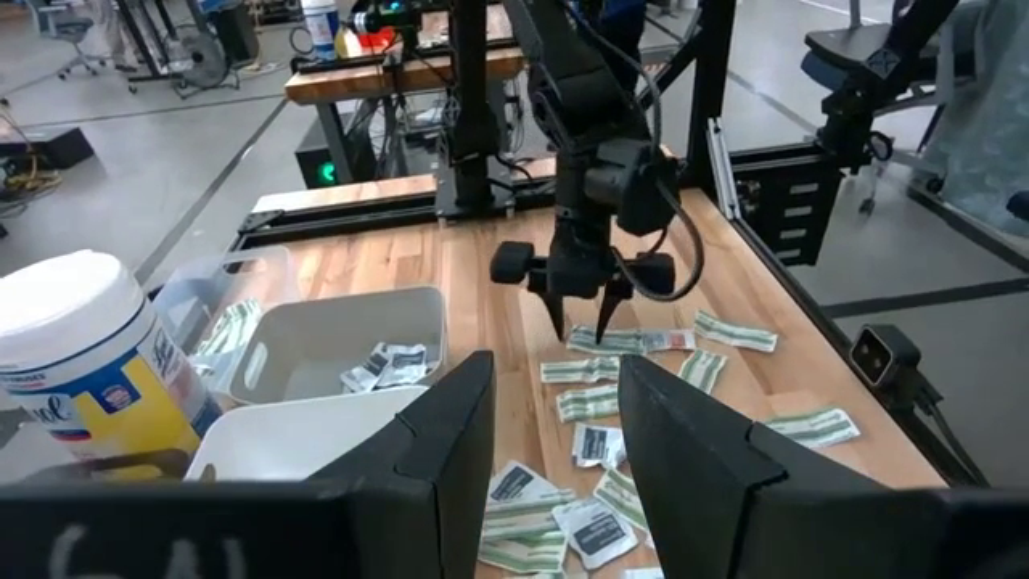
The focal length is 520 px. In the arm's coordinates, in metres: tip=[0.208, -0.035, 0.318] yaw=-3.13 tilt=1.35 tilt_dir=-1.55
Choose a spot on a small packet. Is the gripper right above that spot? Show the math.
Small packet: pixel (602, 536)
Where the gripper would land: below the image
Error right in the image ≈ 0.031 m
Error up in the image ≈ 0.154 m
Image right, in the arm's axes = (cos(yaw), sin(yaw)) = (cos(-3.13), sin(-3.13)) = (-1.000, -0.012)
Image up, in the arm's axes = (-sin(yaw), cos(yaw)) = (0.012, -1.000)
Move = error right * image right + error up * image up = 0.031 * (-1.000, -0.012) + 0.154 * (0.012, -1.000) = (-0.029, -0.154) m
Goal = tip + move = (0.208, -0.035) + (-0.029, -0.154) = (0.179, -0.189) m
Distance to move = sqrt((-0.029)^2 + (-0.154)^2) = 0.157 m
Lined up (within 0.02 m)? 0.157 >= 0.02, so no
